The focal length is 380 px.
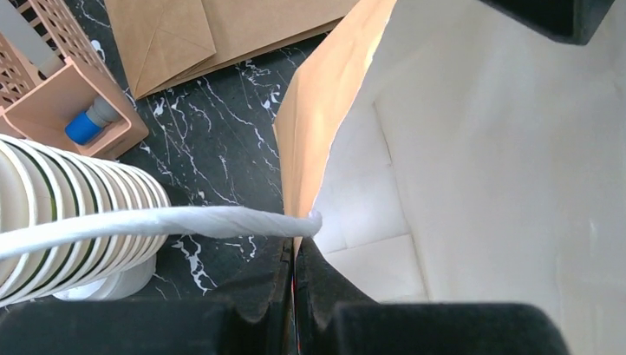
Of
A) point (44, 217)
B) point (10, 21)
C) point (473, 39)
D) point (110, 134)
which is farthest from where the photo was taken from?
point (110, 134)

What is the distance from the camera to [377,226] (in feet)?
1.196

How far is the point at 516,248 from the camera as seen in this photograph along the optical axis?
1.230 ft

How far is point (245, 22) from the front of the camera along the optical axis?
0.391 meters

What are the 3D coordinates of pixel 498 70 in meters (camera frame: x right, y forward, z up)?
(0.179, 0.369, 0.103)

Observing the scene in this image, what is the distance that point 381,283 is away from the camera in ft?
1.191

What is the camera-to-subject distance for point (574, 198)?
0.374m

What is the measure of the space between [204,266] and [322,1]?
0.310 meters

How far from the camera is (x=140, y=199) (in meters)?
0.261

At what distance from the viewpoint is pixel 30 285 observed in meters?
0.170

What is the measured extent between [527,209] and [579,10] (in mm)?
302

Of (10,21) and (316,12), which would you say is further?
(316,12)

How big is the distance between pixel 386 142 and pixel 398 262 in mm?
117

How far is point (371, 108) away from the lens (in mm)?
368

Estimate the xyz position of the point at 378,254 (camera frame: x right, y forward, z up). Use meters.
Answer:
(0.063, 0.363, -0.075)

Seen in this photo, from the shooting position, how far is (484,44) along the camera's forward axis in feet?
1.203

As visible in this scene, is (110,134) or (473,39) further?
(110,134)

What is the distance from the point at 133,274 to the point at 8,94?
22.2cm

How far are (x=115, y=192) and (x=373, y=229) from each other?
0.753 ft

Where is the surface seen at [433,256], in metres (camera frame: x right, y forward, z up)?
(0.118, 0.368, -0.077)

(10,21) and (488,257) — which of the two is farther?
(488,257)

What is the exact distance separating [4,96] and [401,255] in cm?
42.2

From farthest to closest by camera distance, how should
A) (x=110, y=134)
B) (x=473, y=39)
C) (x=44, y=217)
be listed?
1. (x=110, y=134)
2. (x=473, y=39)
3. (x=44, y=217)
